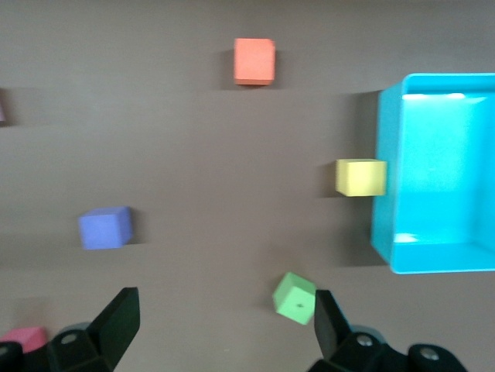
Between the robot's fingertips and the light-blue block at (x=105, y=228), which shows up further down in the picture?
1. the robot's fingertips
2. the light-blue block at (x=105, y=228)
1
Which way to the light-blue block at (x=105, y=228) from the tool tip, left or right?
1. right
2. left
2
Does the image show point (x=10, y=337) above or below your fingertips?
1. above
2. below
2
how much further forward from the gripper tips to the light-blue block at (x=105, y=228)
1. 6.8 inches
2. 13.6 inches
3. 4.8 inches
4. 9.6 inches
2
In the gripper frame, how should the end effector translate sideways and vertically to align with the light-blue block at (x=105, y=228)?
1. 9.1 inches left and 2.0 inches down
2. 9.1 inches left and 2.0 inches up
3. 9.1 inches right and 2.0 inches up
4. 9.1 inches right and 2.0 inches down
1
